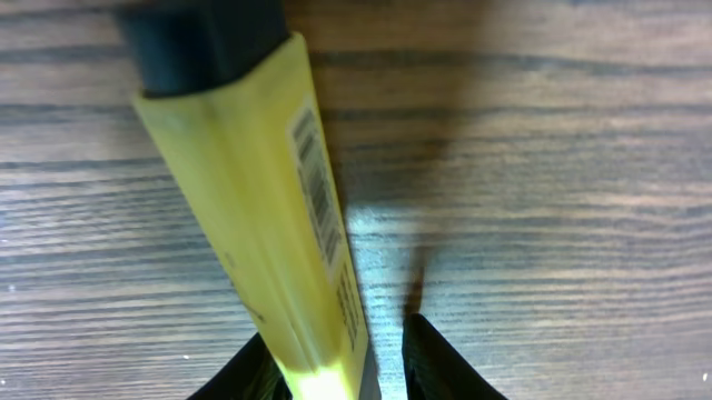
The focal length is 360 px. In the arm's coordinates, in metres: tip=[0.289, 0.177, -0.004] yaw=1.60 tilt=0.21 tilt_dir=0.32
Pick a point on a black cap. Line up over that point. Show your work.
Black cap: at (201, 55)
Spot straight below the gripper: (352, 330)
Gap right in the image ≈ -0.019 m
Gap up in the image ≈ 0.072 m
Image right, in the arm's axes = (cos(yaw), sin(yaw)) = (cos(1.60), sin(1.60)) = (-0.029, 1.000)
Image up, in the arm's axes = (-sin(yaw), cos(yaw)) = (-1.000, -0.029)
Move = gap right · image right + gap up · image up = -0.019 · (-0.029, 1.000) + 0.072 · (-1.000, -0.029) = (-0.071, -0.021) m
Goal = tip + move = (0.289, 0.177) + (-0.071, -0.021) = (0.218, 0.156) m
Distance to move = √((-0.071)² + (-0.021)²) = 0.074 m
Already lined up (within 0.02 m)? 0.074 ≥ 0.02, so no
